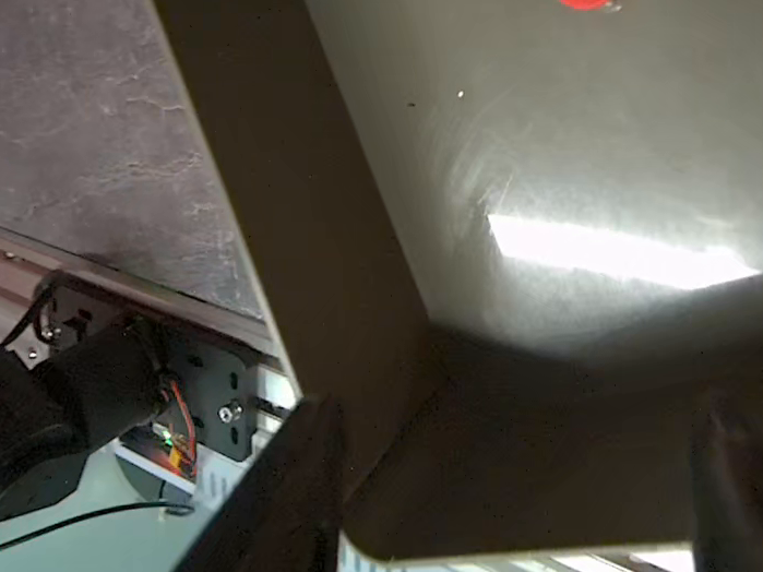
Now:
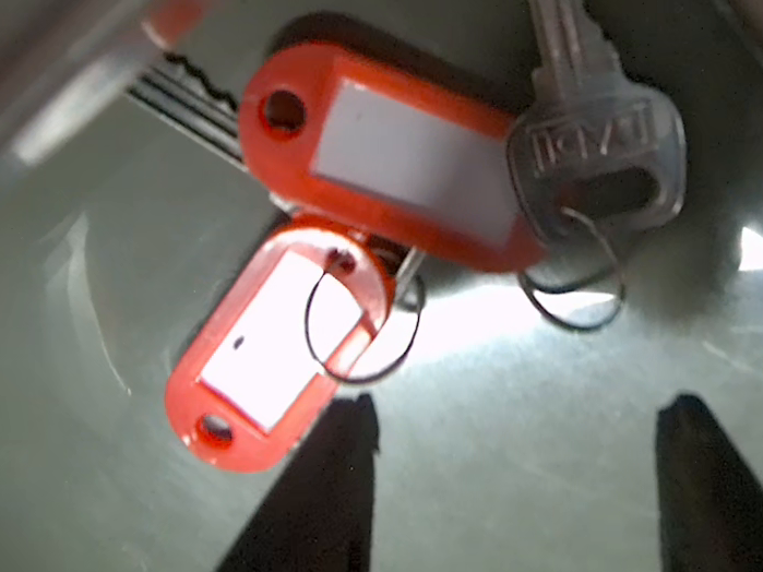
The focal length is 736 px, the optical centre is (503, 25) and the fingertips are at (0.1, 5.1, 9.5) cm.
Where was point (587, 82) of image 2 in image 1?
out of view
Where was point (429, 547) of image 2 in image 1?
[669, 106]
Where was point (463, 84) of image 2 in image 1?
out of view
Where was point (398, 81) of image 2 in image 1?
out of view
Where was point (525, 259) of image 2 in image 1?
out of view
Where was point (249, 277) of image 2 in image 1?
out of view
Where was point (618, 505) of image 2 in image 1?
out of view
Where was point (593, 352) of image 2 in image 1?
out of view
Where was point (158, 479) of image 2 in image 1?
[517, 1]
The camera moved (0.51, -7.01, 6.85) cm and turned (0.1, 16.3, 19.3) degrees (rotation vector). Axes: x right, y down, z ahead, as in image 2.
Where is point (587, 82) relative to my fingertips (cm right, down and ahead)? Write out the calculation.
Same point in image 1: out of view, so can't triangulate
Depth by eye ≈ 10.2 cm
Right of the camera = (x − centre x) × depth / focal length = (587 − 503) × 10.2 / 736 = 1.2 cm
Down from the camera = (y − centre y) × depth / focal length = (82 − 25) × 10.2 / 736 = 0.8 cm
From the fingertips = (right, down, depth) − fingertips = (1.2, 0.8, 10.2) − (0.1, 5.1, 9.5) = (1.1, -4.3, 0.7) cm
Between the fingers? no
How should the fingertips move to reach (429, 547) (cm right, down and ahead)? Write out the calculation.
Same point in image 1: (669, 106)
Lens distortion: small
With the camera's turn undone = (669, 106) rotated by (-0.1, -16.3, -19.3) degrees = (478, 82)
Disparity in y = 82 − 547 = -465 px
Pixels from centre = 82 − 25 = 57 px
Depth = (focal length × move down − pixels from centre × move ahead) / disparity = (736 × (-7.01) − 57 × 6.85) / (-465) = (-5159.36 − 390.45) / (-465) = -5549.81 / (-465) = 11.9 cm
Right of the camera ≈ -1.2 cm
Down from the camera ≈ 7.9 cm
From the fingertips = (right, down, depth) − fingertips = (-1.2, 7.9, 11.9) − (0.1, 5.1, 9.5) = (-1.3, 2.8, 2.4) cm
Between the fingers? no
